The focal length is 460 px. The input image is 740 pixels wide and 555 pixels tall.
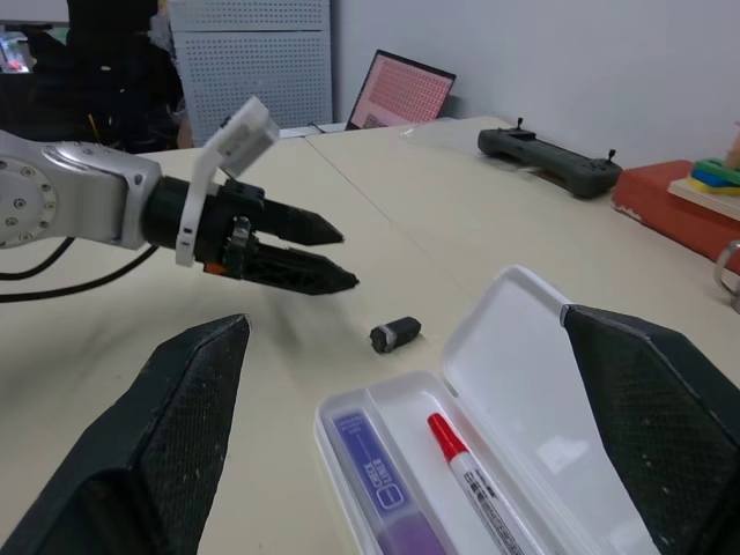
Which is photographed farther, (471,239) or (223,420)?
(471,239)

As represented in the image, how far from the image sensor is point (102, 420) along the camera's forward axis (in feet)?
0.205

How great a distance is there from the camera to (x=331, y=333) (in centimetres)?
35.8

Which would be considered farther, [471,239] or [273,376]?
[471,239]

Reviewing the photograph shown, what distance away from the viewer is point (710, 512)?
0.061 metres

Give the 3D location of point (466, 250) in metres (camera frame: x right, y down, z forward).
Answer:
(0.107, -0.029, 0.473)

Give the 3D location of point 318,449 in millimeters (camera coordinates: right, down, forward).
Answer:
(-27, 103, 274)

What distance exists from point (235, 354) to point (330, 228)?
0.272 m

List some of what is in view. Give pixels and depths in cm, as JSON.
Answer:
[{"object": "red marker", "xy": [463, 470], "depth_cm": 25.2}, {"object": "purple marker", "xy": [376, 486], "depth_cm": 24.9}]

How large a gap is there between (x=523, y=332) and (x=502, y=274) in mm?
38

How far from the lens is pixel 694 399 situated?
0.063 m

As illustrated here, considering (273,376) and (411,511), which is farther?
(273,376)

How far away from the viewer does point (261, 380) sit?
1.032 ft

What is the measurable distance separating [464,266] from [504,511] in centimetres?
25.2

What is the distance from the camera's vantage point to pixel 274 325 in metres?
0.362

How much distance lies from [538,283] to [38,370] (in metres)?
0.335

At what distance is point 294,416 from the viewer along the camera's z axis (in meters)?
0.292

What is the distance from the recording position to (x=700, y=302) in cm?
42.1
